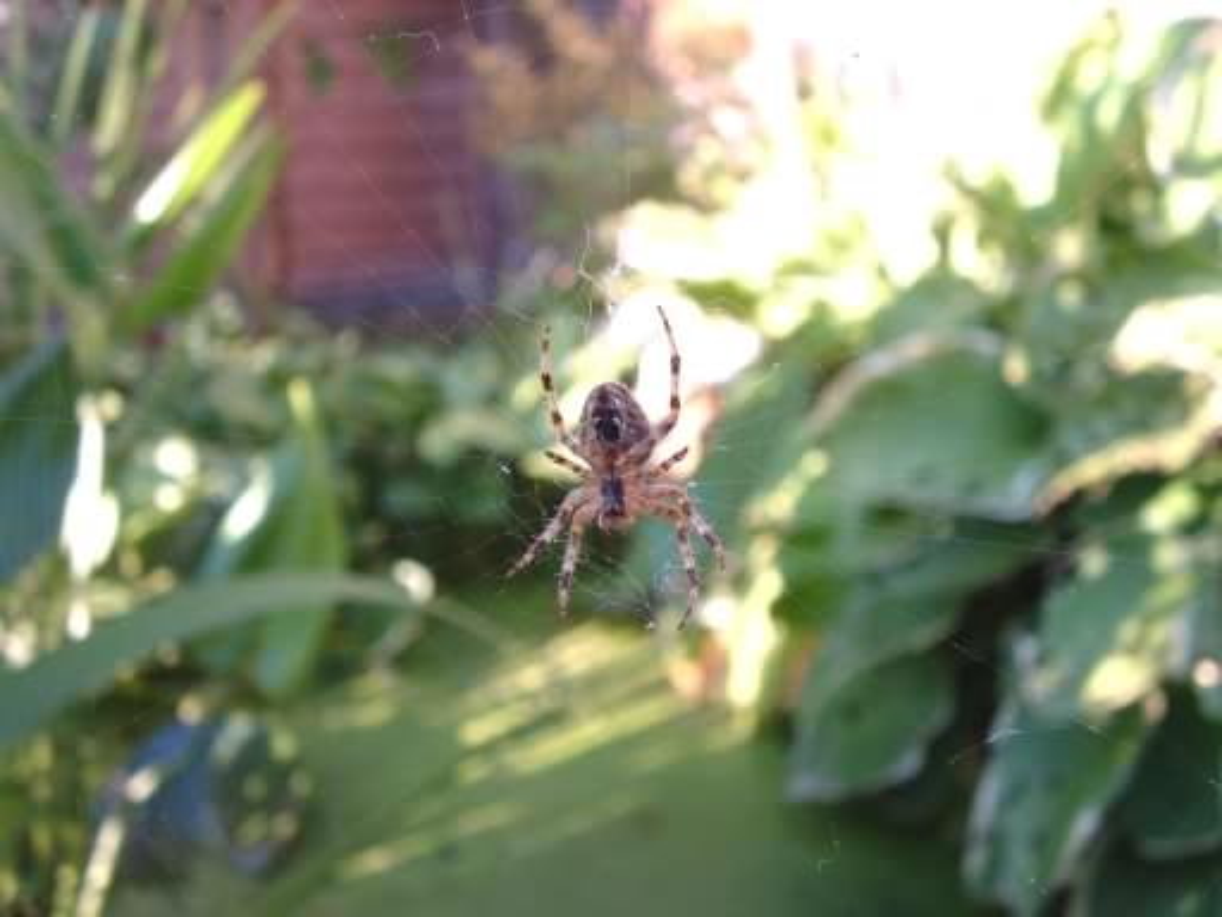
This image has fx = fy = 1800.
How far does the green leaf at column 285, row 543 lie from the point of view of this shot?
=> 918 mm.
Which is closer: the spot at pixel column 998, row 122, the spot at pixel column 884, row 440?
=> The spot at pixel column 884, row 440.
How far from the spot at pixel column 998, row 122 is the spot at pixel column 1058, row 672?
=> 385 mm.
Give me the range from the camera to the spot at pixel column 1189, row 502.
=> 816 mm.
